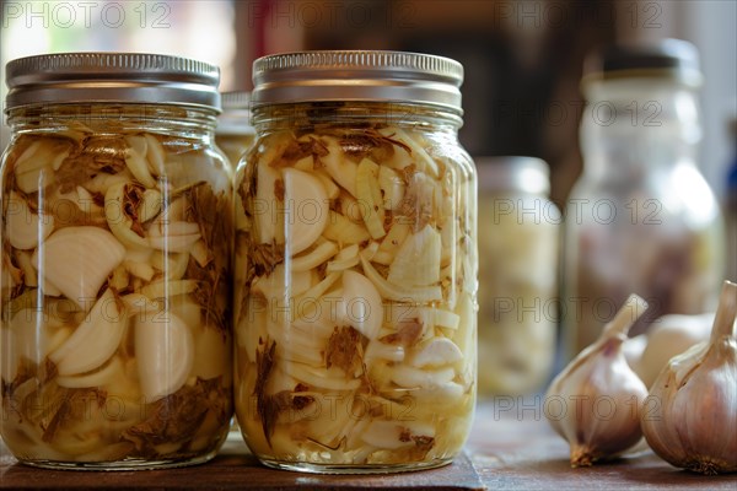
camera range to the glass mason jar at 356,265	55.2 cm
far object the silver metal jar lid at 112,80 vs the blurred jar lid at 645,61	the blurred jar lid
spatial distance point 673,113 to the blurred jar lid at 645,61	3.2 cm
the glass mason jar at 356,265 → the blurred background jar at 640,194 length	33.4 cm
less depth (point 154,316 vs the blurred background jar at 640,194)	point 154,316
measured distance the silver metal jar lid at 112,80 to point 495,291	31.9 cm
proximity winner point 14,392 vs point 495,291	point 14,392
